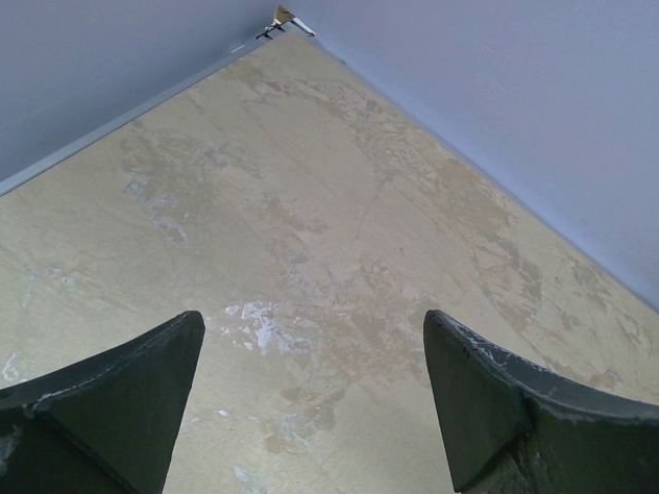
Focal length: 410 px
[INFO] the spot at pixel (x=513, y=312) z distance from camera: 43.7 cm
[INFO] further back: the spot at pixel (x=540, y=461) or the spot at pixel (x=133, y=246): The spot at pixel (x=133, y=246)
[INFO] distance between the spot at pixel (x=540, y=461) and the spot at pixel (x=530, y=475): 0.6 cm
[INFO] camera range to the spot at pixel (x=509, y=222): 50.6 cm
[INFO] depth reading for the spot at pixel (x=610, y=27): 40.0 cm
